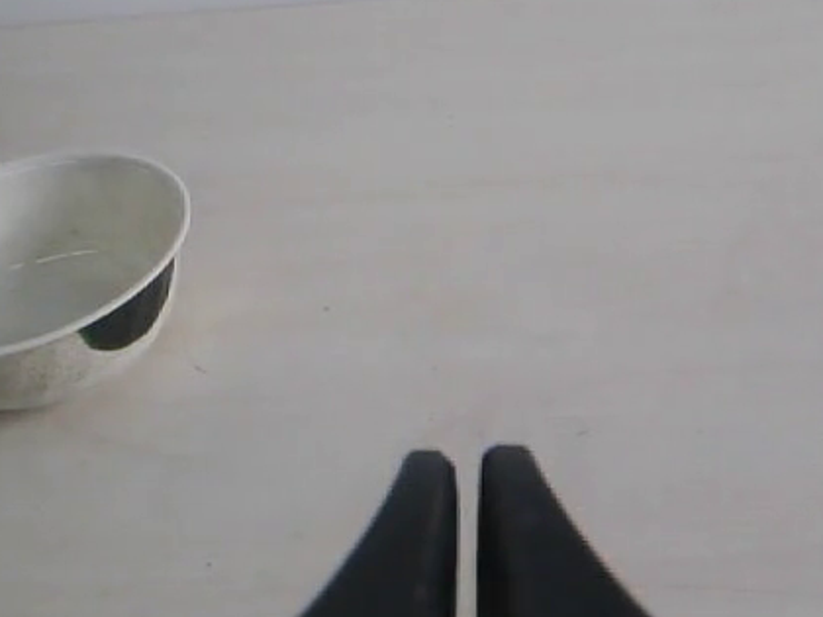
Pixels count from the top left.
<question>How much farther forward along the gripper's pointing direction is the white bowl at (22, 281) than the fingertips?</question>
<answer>Approximately 11.2 inches</answer>
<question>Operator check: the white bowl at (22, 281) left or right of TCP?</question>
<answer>Left</answer>
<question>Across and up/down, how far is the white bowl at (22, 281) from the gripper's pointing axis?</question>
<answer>7.3 inches to the left, then 3.1 inches down</answer>
